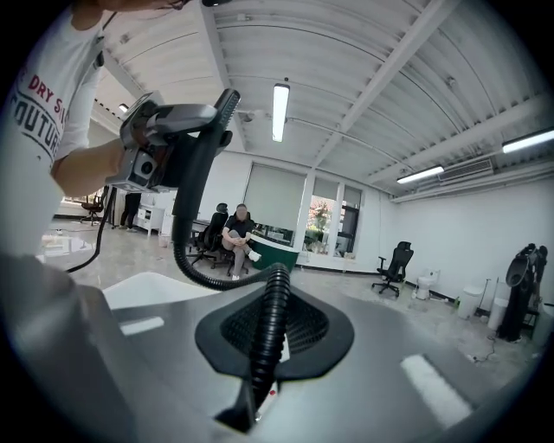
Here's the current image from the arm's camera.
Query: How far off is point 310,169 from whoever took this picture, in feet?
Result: 11.2
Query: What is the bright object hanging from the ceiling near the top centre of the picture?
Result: A ceiling light
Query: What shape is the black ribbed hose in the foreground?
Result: It is a long, curved tube with ridges along it.
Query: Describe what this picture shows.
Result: A wide-angle view of a white-walled room shows someone at the left with a gripper-like device on their hand, a black ribbed hose in front, and a person sitting in the background.
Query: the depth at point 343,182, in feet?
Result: 11.5
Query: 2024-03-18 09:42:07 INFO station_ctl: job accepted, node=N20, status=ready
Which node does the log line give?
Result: N20
